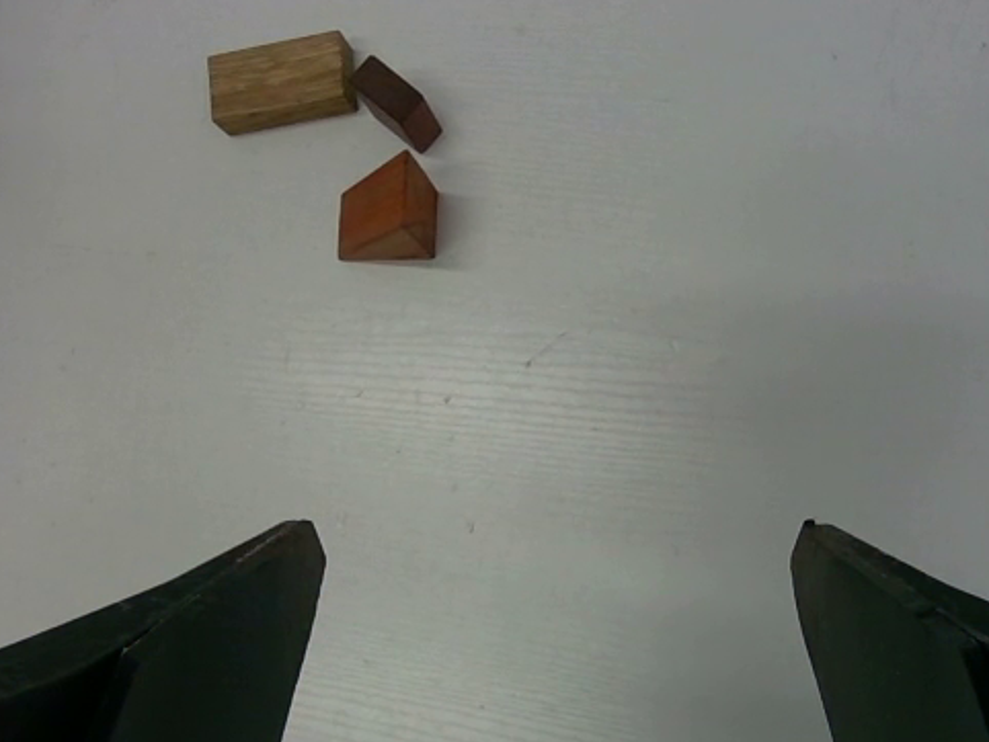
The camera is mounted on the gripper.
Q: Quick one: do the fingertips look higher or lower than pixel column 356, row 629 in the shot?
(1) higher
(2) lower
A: 1
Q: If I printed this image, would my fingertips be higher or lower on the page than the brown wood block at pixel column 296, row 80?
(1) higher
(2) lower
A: 2
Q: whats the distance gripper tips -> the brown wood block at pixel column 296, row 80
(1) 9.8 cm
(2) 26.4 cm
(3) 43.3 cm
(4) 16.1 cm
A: 2
